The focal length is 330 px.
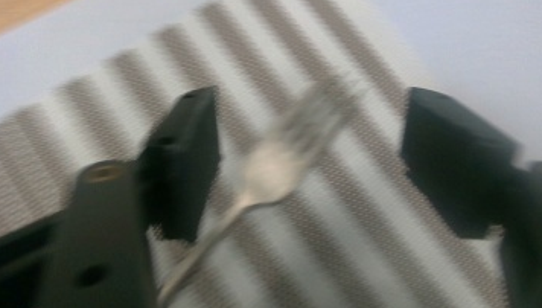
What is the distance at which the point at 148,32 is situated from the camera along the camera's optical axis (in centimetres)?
14.8

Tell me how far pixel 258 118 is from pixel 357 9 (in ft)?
0.240

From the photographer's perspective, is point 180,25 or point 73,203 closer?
point 73,203

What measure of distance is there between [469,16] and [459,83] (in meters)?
0.039

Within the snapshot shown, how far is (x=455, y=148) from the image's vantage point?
3.20 inches

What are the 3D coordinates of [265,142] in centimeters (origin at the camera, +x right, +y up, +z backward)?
(-0.2, 0.5, -13.9)

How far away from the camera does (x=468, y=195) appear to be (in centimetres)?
7.9

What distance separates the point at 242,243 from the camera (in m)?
0.131

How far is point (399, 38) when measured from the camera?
15.3 cm

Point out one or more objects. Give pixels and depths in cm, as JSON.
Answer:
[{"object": "fork", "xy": [273, 170], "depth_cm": 13.7}]

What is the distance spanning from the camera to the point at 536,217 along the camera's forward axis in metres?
0.059

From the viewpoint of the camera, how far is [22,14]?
14.7 centimetres

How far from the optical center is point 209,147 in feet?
0.320

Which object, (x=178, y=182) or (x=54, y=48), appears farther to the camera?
(x=54, y=48)

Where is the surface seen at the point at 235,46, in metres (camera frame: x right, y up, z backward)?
(-0.016, 0.048, -0.148)

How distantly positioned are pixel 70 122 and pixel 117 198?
88 mm

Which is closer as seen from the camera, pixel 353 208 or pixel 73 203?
pixel 73 203

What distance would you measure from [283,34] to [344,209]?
0.083 meters
